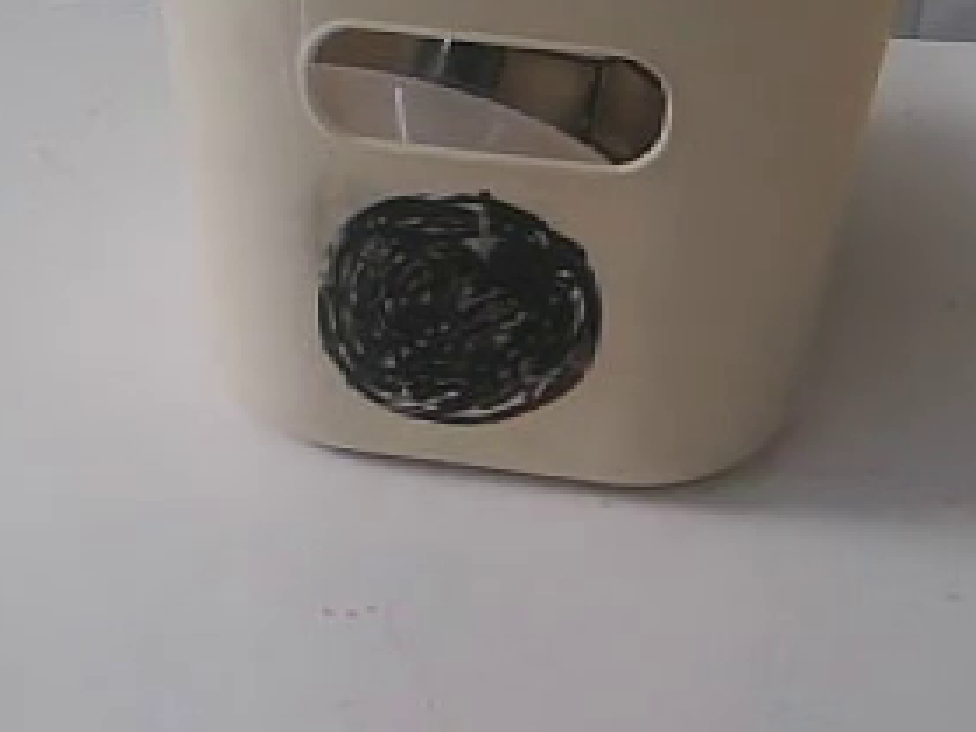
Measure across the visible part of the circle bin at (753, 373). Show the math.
Physical span ≈ 15.5 cm
Edges: (183, 113), (869, 113)
Apparent span = 869 - 183 = 686 px
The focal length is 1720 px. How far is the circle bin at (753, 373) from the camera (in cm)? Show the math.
Depth = focal length × physical span / apparent span = 1720 × 15.5 / 686 = 38.9 cm
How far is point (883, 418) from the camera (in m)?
0.470
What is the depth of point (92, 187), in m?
0.565
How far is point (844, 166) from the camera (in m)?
0.400
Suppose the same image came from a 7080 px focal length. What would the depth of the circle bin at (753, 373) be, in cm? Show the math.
Depth = focal length × physical span / apparent span = 7080 × 15.5 / 686 = 160.0 cm
